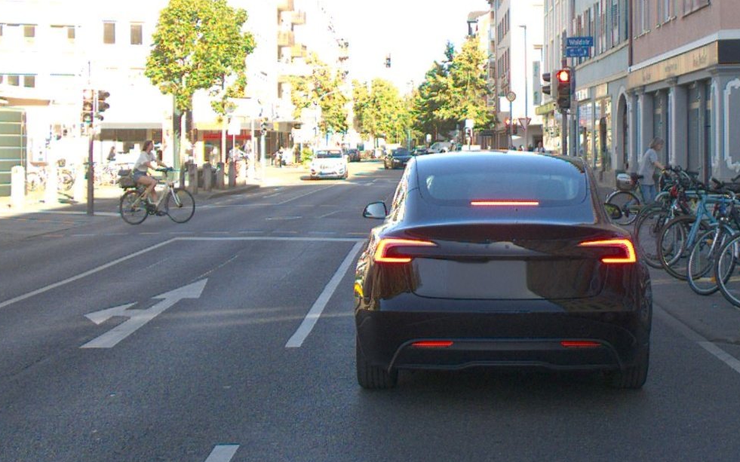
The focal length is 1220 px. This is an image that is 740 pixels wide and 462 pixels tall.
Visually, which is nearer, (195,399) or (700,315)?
(195,399)

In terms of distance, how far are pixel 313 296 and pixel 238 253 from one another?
5360 mm

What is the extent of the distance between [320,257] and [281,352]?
7.86 meters

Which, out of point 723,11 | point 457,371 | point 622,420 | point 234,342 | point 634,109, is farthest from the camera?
point 634,109

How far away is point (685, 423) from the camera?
6.70 metres

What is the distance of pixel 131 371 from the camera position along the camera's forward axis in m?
8.55

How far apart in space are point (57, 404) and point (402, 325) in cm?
209

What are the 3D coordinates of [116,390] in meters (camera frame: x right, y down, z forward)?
(-1.56, 0.94, 7.81)

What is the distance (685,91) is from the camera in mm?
32846

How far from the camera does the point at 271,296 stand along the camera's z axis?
40.5 ft

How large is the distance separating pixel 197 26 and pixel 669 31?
19.6 metres

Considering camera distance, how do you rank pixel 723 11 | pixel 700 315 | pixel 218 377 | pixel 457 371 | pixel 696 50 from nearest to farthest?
pixel 457 371 < pixel 218 377 < pixel 700 315 < pixel 723 11 < pixel 696 50

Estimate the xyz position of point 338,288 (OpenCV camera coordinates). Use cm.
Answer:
(-33, 58, 1318)

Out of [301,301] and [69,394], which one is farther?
[301,301]

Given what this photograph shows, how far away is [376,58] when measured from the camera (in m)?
65.4

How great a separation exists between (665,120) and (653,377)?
2917cm

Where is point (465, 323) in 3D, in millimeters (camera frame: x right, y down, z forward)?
(545, 507, 6990)

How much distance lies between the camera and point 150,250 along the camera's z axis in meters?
18.8

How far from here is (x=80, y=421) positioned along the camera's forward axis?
7.00 meters

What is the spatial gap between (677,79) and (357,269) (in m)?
20.0

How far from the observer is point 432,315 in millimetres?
6879

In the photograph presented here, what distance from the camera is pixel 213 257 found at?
17.3m
